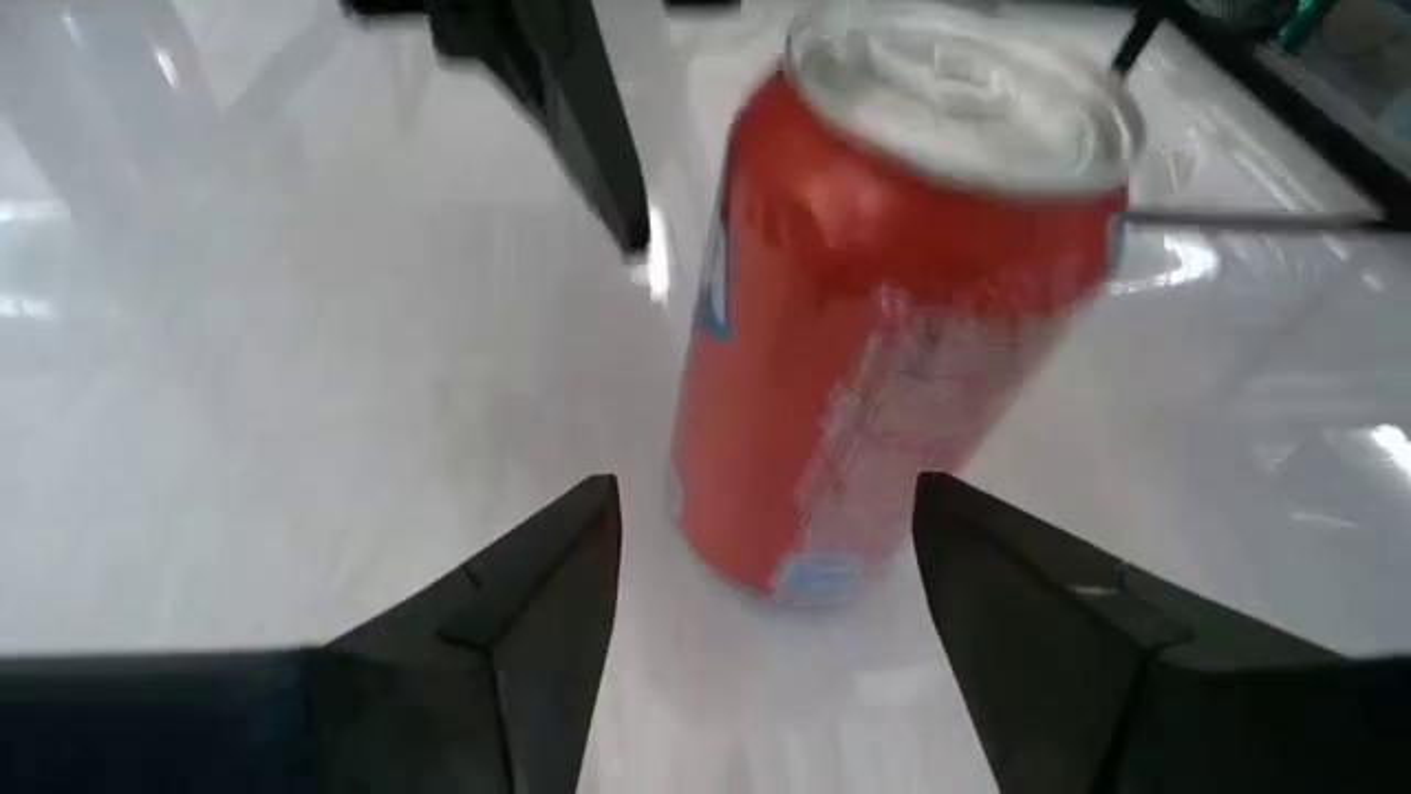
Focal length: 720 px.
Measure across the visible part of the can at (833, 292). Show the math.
Real span ~ 5.5 cm
Edge pixels: (706, 253), (1041, 357)
Apparent span = sqrt((1041 - 706)**2 + (357 - 253)**2) = 351 px
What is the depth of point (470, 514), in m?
0.181
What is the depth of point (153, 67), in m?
0.285
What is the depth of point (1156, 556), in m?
0.203
